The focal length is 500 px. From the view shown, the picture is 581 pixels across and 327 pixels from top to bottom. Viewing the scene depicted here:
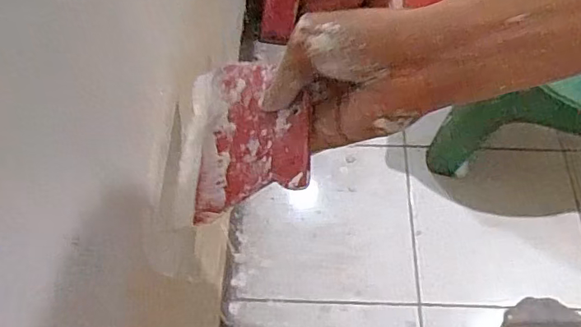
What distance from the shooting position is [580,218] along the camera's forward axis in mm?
866

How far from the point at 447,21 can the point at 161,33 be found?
0.67 meters

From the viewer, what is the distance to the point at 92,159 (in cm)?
83.4

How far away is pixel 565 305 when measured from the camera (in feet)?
2.68

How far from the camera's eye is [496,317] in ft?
2.61

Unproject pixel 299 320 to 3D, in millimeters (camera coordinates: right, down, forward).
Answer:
(14, 254, 797)

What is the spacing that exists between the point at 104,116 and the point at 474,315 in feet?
2.27

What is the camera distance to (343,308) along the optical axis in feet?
2.63

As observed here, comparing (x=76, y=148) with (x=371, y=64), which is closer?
(x=371, y=64)

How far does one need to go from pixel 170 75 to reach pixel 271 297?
0.41 metres

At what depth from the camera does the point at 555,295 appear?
2.717 feet

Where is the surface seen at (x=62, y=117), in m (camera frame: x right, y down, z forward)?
(-0.372, -0.076, 0.806)

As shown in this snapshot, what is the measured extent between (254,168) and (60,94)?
0.60 m

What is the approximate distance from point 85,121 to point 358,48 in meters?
0.67

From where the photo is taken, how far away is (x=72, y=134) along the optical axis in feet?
2.71

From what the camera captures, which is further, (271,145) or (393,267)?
(393,267)

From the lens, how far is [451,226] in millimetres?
864

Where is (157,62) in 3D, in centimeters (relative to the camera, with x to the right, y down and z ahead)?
(-22.7, -17.3, 84.7)

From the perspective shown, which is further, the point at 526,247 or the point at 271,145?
the point at 526,247

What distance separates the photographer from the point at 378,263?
844 mm

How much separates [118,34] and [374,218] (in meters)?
0.54

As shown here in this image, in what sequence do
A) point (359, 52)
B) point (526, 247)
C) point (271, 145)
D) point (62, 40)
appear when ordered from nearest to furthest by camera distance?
point (359, 52) → point (271, 145) → point (62, 40) → point (526, 247)

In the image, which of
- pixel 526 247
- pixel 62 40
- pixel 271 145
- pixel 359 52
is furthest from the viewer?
pixel 526 247
